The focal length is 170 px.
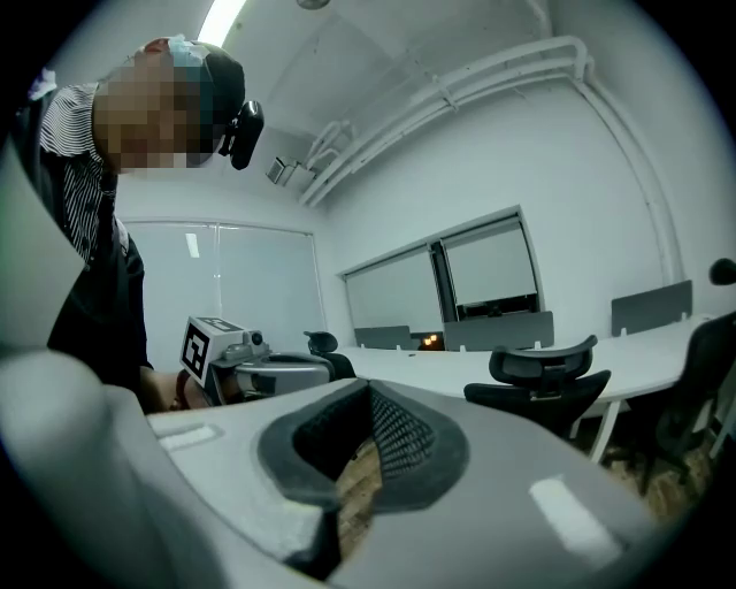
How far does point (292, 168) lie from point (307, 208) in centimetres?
57.8

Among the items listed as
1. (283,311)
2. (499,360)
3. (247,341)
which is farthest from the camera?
(283,311)

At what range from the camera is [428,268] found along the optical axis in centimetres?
164.5

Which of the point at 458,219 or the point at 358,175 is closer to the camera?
the point at 458,219

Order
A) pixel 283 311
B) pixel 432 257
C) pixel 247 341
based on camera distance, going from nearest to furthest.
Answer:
1. pixel 247 341
2. pixel 432 257
3. pixel 283 311

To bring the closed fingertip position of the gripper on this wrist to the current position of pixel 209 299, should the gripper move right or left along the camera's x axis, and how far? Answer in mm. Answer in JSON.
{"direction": "left", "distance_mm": 1498}

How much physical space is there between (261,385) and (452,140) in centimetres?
202.2

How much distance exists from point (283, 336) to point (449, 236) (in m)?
1.990

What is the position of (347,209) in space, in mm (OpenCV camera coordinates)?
(-274, -1093, 2166)

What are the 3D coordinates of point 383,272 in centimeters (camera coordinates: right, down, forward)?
(17.6, -23.6, 201.7)

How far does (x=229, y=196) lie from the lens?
4.946 ft

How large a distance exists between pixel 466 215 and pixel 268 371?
1.570 m

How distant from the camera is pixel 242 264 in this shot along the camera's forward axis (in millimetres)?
1571

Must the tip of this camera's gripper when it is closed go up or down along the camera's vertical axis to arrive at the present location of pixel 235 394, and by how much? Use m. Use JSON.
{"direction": "down", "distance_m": 0.062}

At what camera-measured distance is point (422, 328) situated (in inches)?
67.72

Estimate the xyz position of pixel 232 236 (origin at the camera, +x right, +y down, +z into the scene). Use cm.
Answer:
(-144.2, -59.4, 152.1)

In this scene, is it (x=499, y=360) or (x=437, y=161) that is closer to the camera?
(x=499, y=360)

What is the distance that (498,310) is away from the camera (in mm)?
1279

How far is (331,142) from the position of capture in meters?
1.550

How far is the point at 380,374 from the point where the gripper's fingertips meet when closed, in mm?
1264

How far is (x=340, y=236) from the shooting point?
2.285m

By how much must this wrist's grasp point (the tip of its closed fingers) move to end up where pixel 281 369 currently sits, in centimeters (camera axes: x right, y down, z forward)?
(-8.2, 2.6, 5.1)

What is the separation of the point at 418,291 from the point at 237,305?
183.8cm

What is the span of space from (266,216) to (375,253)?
1.395 metres

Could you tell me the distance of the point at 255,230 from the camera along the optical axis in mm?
1707

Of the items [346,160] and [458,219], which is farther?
[346,160]

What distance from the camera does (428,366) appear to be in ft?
3.896
